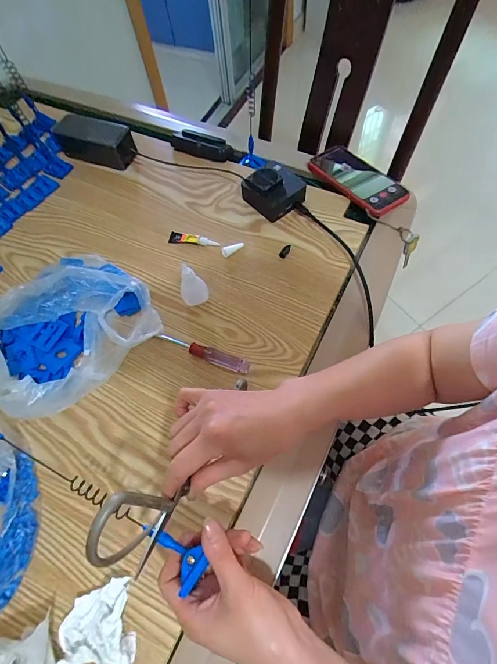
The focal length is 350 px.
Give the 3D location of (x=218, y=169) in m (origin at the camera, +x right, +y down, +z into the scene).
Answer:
(-0.051, -0.273, 0.594)

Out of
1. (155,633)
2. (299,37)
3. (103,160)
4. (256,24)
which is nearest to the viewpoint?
(155,633)

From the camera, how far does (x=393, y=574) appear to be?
34.6 centimetres

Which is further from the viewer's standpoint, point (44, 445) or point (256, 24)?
point (256, 24)

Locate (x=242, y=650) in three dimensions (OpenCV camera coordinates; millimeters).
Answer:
(-4, 222, 246)

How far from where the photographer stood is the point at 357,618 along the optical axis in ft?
1.256

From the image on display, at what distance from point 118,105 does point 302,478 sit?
75.1 centimetres

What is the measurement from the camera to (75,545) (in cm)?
36.6

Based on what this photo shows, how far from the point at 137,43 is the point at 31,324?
3.563 feet

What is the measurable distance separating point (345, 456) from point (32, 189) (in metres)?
0.680

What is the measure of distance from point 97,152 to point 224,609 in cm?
66.1

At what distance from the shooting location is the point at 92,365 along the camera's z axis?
43.9 centimetres

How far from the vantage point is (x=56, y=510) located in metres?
0.384

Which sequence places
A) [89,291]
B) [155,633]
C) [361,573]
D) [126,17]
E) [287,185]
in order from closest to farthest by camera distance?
[155,633] → [361,573] → [89,291] → [287,185] → [126,17]

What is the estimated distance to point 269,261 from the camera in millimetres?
516

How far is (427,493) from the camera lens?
31.9 cm

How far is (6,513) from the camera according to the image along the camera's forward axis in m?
0.378

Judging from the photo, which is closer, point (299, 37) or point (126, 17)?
point (126, 17)

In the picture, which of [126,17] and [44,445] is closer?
[44,445]

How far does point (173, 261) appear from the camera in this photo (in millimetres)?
522

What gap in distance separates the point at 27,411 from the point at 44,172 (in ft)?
1.461

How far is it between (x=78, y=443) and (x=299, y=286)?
34.3cm

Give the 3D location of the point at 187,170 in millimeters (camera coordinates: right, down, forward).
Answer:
(-104, -278, 607)
